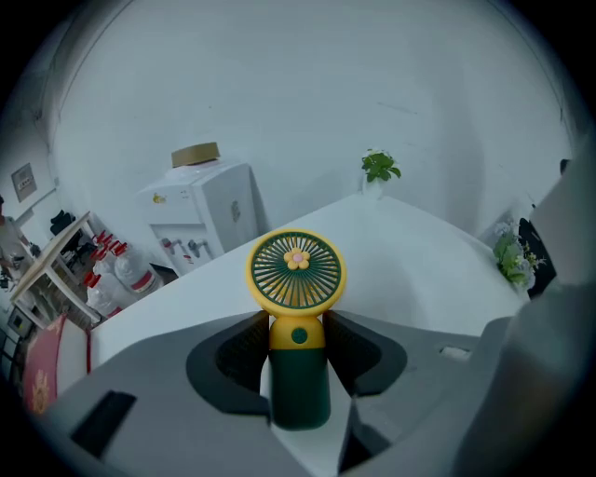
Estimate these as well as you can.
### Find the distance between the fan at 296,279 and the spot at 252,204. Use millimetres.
538 mm

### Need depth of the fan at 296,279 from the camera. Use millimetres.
100 mm

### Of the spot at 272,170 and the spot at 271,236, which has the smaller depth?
the spot at 271,236

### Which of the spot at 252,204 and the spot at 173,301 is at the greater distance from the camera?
the spot at 252,204

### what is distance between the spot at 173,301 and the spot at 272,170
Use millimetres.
491 mm

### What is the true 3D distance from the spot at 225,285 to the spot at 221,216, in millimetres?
227 mm

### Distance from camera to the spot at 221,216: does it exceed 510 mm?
no

